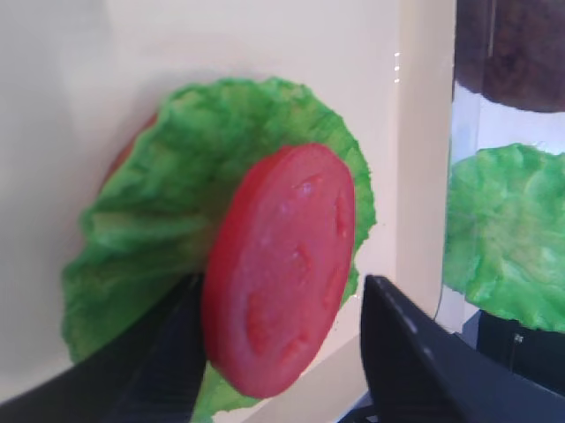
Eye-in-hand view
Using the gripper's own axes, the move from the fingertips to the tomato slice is 0.1 cm to the left, 0.6 cm up and 0.0 cm forward.
